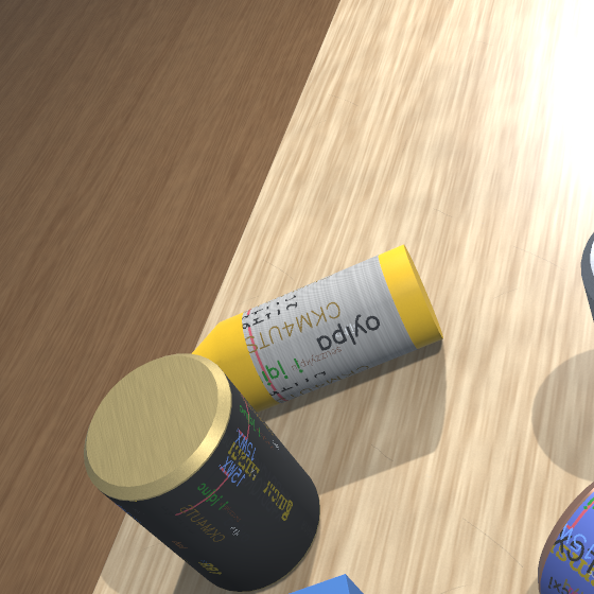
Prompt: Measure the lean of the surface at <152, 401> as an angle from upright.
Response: 90°

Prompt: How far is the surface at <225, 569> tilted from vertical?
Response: 0°

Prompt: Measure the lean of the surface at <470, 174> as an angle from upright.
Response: 90°

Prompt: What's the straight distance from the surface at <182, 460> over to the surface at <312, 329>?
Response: 124 mm

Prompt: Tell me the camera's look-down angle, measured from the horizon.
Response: 43°

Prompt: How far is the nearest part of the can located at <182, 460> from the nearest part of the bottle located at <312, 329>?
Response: 21 mm

